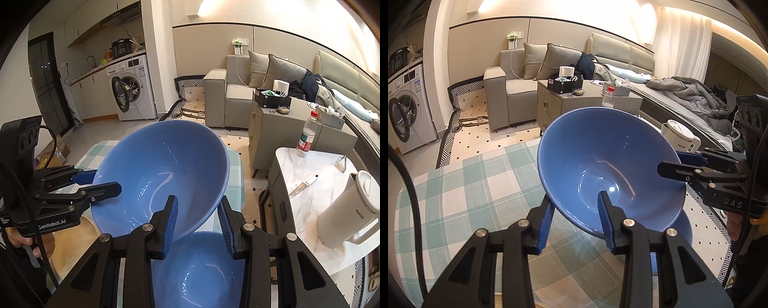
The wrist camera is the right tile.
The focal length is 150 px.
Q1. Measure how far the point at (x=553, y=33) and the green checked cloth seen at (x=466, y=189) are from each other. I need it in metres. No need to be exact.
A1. 1.98 metres.

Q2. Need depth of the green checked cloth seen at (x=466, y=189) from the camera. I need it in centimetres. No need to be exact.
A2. 28 centimetres.

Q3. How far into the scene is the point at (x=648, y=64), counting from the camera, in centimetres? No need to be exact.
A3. 249 centimetres.

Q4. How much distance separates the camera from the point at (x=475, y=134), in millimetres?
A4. 1087 millimetres.

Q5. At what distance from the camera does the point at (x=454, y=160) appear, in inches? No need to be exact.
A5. 33 inches.

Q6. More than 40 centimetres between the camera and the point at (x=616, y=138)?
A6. Nope.

